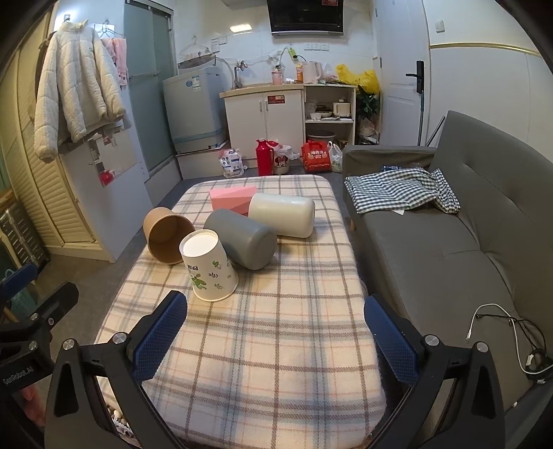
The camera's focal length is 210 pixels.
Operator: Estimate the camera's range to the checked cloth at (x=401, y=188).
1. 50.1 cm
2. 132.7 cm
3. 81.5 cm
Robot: 3
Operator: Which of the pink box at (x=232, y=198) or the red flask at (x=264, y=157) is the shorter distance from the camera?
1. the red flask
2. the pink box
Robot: 2
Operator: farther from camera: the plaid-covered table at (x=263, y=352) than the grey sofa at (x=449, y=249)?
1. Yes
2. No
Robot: 2
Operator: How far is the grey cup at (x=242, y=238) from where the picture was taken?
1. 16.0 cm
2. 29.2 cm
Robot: 2
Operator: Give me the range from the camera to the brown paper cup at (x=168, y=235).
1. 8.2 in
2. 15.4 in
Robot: 2
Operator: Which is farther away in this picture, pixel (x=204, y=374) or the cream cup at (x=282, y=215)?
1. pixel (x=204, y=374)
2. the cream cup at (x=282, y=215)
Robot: 2
